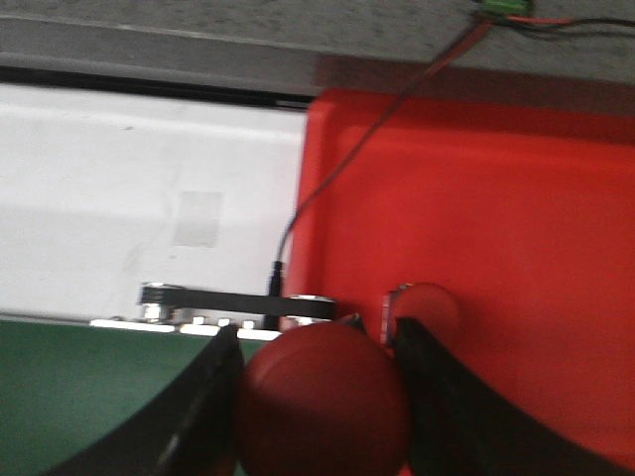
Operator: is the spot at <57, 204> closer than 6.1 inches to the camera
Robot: no
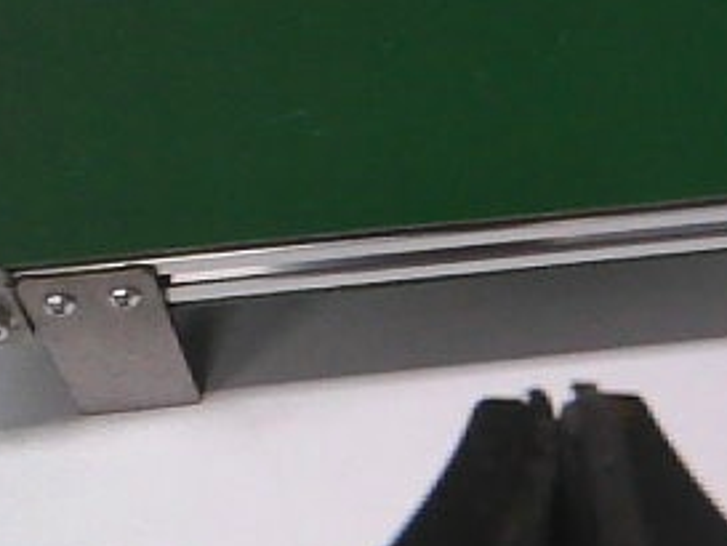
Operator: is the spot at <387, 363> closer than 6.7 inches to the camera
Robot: no
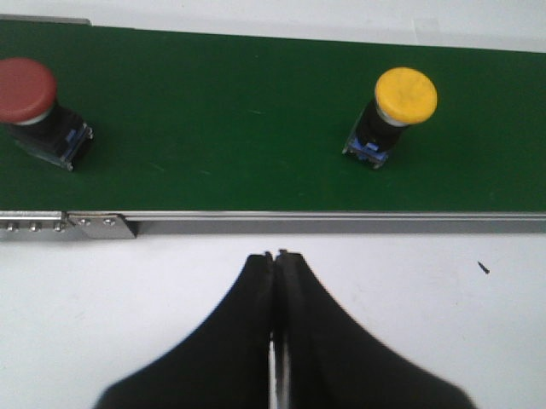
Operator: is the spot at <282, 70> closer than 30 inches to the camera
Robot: yes
